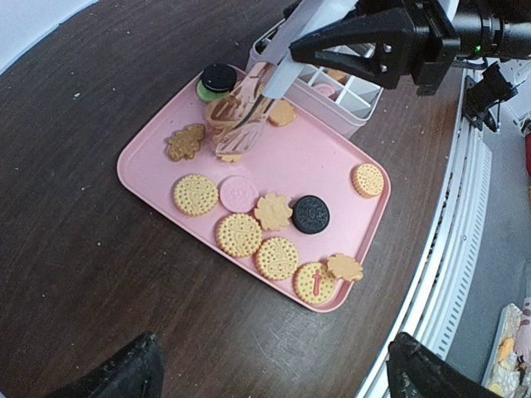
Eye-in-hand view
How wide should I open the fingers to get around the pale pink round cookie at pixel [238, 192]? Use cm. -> 4.4
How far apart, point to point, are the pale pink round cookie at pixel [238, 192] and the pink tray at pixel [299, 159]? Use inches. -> 3.7
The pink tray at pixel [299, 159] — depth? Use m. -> 0.351
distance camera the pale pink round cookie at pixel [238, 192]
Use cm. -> 31.2
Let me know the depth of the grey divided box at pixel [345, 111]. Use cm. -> 32.8
